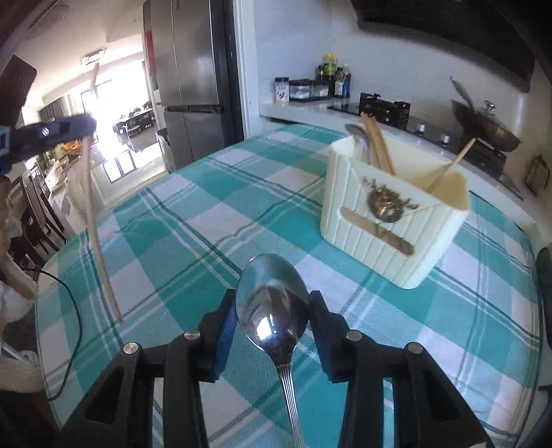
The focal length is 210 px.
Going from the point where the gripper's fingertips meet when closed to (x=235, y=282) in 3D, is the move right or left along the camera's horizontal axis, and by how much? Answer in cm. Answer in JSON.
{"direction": "left", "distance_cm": 4.3}

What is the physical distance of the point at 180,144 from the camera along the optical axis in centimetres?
127.7

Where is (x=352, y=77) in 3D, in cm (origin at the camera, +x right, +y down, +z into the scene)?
(42.7, -86.1, 82.8)

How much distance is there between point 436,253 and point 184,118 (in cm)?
135.3

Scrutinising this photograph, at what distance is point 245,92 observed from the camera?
64.0 cm

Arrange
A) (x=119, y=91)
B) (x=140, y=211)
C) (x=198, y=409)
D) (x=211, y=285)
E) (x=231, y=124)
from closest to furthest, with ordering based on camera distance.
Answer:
(x=198, y=409) < (x=211, y=285) < (x=140, y=211) < (x=231, y=124) < (x=119, y=91)

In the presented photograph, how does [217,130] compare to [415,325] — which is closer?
[415,325]

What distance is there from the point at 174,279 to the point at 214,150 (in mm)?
930

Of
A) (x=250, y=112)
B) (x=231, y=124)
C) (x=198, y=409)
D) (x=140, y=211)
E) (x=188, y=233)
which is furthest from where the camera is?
(x=231, y=124)

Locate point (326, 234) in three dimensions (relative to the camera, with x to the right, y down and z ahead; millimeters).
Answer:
(70, -5, 270)

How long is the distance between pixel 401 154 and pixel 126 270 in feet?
1.375

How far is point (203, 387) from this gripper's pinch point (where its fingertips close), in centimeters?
12.4

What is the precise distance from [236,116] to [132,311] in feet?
2.568

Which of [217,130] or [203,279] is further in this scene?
[217,130]

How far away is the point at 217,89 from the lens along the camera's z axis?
28.26 inches

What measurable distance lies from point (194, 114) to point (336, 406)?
1251 millimetres

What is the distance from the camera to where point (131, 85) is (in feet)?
10.046

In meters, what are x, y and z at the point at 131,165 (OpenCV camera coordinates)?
(-2.608, -1.352, 3.122)

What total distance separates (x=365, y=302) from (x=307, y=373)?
0.100 m

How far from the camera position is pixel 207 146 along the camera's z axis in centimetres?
102.8

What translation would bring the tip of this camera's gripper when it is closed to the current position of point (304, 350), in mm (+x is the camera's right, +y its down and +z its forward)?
(29, 70, 51)

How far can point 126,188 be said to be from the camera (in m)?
2.764

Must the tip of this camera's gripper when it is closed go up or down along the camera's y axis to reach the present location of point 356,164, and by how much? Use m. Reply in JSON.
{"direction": "up", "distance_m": 0.107}

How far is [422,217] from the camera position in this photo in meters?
0.154

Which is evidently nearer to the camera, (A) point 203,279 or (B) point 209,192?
(A) point 203,279

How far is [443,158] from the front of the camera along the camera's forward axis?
378 mm

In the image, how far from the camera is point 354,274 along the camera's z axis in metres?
0.238
